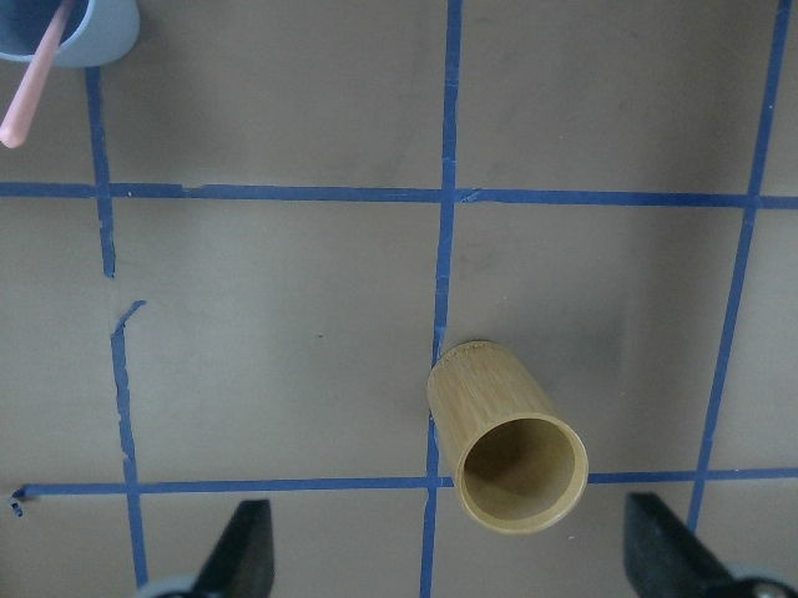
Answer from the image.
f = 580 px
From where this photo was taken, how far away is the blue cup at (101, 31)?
It's about 31.0 cm away.
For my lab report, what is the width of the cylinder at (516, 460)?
roughly 7.6 cm
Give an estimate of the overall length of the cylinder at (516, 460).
About 14.3 cm.
